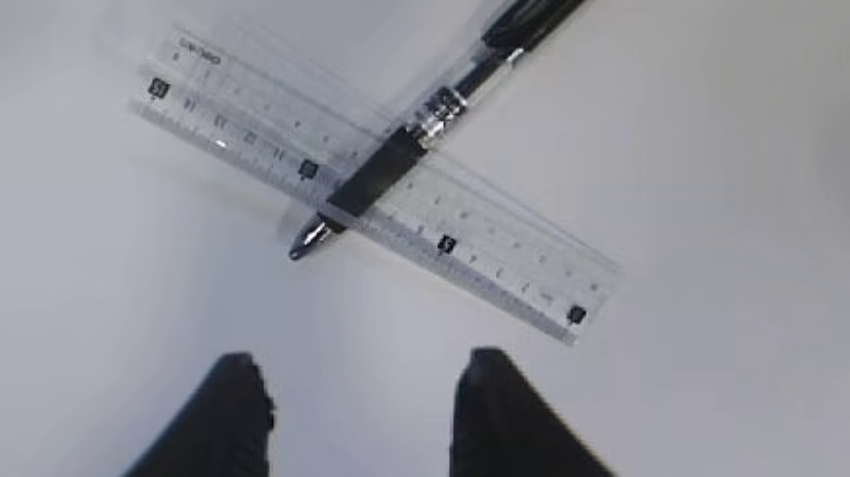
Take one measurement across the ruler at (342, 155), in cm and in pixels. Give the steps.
Actual size ~ 16.2 cm
Edges: (151, 53), (606, 296)
Size in pixels = sqrt((606 - 151)**2 + (296 - 53)**2) = 516 px
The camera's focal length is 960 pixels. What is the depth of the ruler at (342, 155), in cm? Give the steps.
Distance from the camera = focal length * actual size / size in pixels = 960 * 16.2 / 516 = 30.1 cm
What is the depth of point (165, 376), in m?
0.311
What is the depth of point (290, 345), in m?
0.309
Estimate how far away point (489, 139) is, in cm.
30.0
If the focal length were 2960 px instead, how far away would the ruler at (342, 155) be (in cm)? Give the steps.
Distance from the camera = focal length * actual size / size in pixels = 2960 * 16.2 / 516 = 92.9 cm
